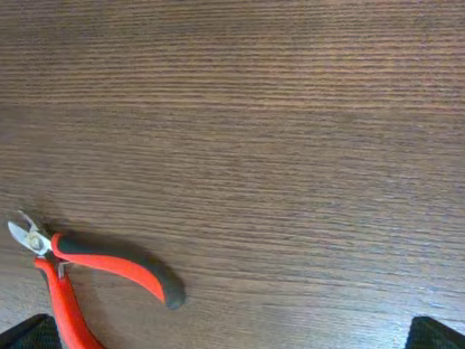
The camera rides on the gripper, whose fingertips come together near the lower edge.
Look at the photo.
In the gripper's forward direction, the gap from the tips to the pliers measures 0.100 m.
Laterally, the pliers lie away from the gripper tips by 0.097 m left.
